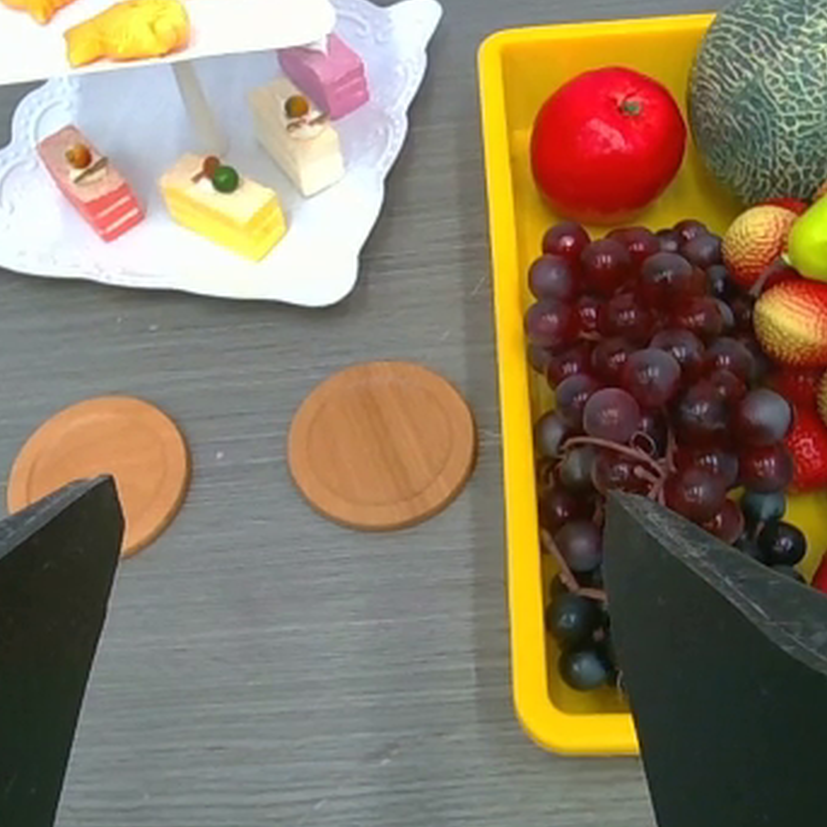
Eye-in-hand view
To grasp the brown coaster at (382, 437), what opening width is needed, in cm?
8.8 centimeters
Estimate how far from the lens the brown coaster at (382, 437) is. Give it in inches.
17.7 inches
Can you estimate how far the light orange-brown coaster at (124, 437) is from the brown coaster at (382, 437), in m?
0.128 meters
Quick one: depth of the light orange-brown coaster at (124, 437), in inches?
18.3 inches
